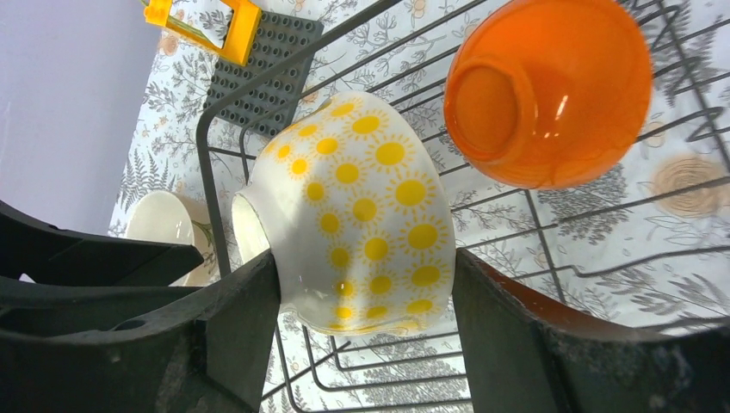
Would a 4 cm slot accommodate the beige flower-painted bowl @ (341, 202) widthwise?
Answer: no
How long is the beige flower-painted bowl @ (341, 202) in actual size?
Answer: about 9.6 cm
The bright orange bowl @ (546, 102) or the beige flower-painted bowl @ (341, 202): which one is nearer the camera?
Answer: the beige flower-painted bowl
